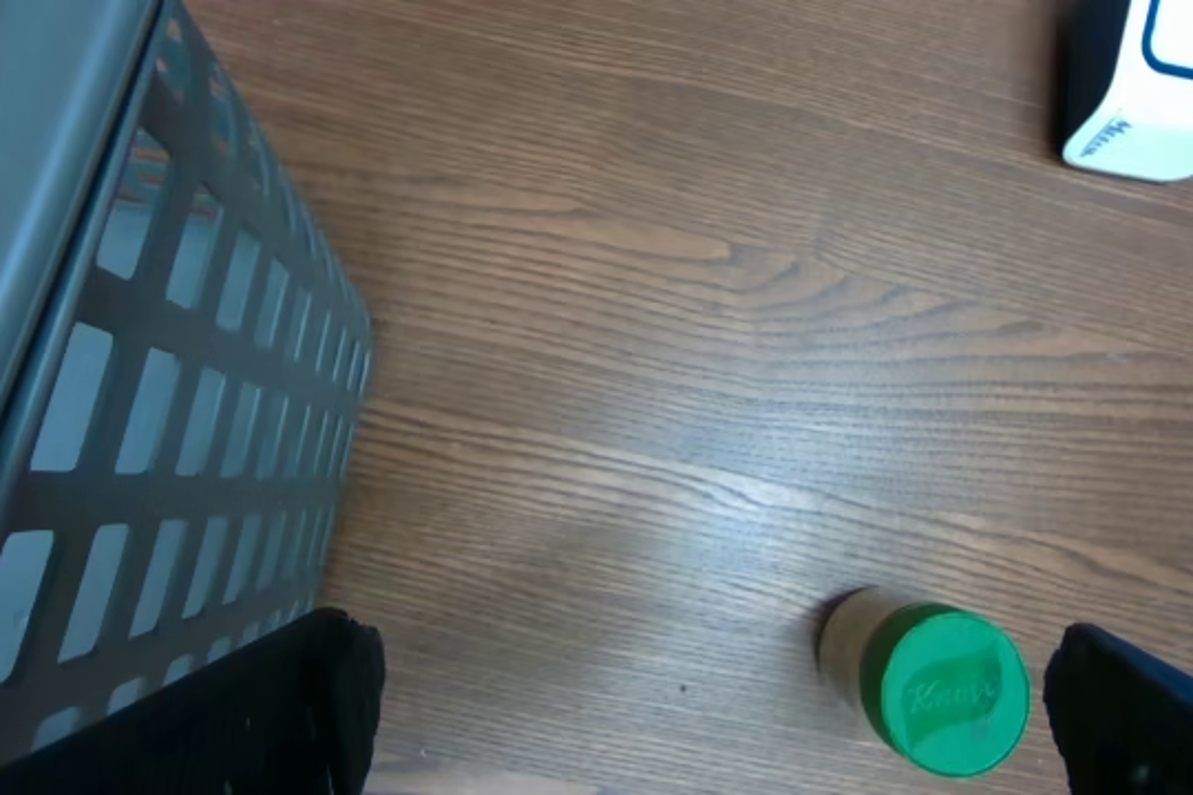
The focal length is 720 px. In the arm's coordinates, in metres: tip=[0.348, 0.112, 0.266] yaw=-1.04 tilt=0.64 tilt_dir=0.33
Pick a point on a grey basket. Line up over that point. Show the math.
Grey basket: at (151, 442)
Going straight down, the gripper lands at: (621, 554)
Error right in the picture ~ -0.105 m
Error up in the picture ~ 0.032 m
Picture right, in the arm's axes = (cos(yaw), sin(yaw)) = (cos(-1.04), sin(-1.04)) = (0.506, -0.862)
Picture up, in the arm's axes = (-sin(yaw), cos(yaw)) = (0.862, 0.506)
Move = error right * picture right + error up * picture up = -0.105 * (0.506, -0.862) + 0.032 * (0.862, 0.506) = (-0.026, 0.107) m
New position = tip + move = (0.348, 0.112) + (-0.026, 0.107) = (0.322, 0.219) m
Distance to move = sqrt((-0.026)**2 + 0.107**2) = 0.110 m
Already lined up (within 0.02 m)? 0.110 >= 0.02, so no
